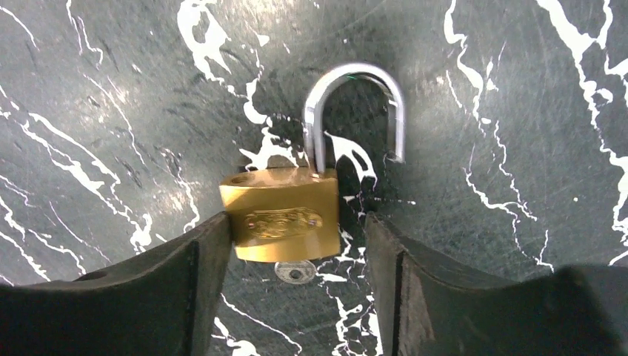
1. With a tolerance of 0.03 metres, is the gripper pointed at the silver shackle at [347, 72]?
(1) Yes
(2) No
2
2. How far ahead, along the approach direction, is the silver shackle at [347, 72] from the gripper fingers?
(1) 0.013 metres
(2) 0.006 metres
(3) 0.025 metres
3
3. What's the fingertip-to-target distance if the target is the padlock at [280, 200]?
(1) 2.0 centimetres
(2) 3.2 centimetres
1
